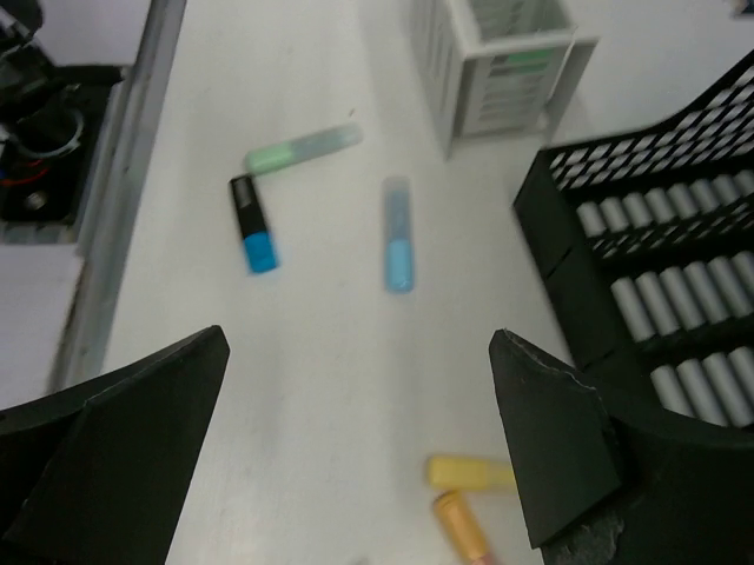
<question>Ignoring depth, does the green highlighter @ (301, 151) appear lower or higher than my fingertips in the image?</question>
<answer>higher</answer>
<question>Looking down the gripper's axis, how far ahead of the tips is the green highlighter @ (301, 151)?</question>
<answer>31.1 cm</answer>
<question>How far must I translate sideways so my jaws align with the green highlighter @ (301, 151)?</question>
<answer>left by 7.1 cm</answer>
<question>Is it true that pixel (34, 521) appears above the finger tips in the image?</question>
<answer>no</answer>
